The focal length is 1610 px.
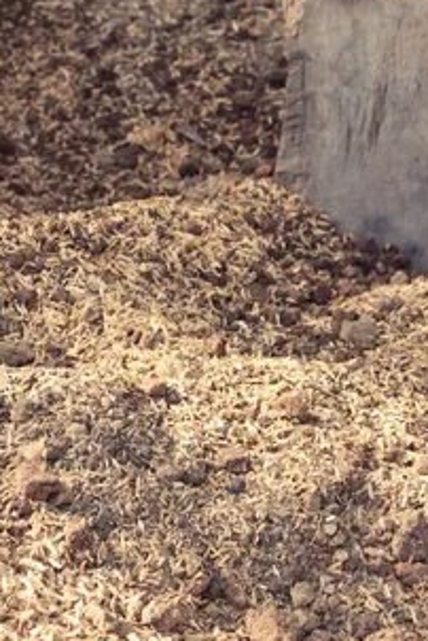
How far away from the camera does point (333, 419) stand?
2226mm

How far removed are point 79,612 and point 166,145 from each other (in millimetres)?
1321

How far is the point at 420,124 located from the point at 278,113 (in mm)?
484

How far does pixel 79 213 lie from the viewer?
265 cm

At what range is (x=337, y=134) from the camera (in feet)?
8.91

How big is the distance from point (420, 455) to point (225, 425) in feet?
0.87

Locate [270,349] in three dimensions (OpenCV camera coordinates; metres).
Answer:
(0.09, 0.04, 2.48)

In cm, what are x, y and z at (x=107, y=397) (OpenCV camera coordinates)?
(-14, 10, 216)

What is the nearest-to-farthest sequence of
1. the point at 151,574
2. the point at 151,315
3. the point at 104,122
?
the point at 151,574
the point at 151,315
the point at 104,122

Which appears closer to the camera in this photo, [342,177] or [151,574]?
[151,574]

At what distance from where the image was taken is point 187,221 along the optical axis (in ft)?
8.77

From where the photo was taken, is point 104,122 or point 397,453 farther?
point 104,122

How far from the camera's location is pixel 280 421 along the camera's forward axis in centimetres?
220

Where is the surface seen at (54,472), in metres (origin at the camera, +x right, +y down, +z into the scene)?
(-0.20, 0.19, 2.05)

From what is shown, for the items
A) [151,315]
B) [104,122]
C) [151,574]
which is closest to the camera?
[151,574]

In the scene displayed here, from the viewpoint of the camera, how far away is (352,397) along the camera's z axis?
7.48ft

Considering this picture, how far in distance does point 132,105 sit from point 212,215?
1.59 ft

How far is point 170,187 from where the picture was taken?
9.47 ft

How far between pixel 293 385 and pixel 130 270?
0.40 meters

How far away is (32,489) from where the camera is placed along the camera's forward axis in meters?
2.00

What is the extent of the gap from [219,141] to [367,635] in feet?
4.23

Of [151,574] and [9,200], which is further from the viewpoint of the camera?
[9,200]

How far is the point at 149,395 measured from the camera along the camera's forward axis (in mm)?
2195
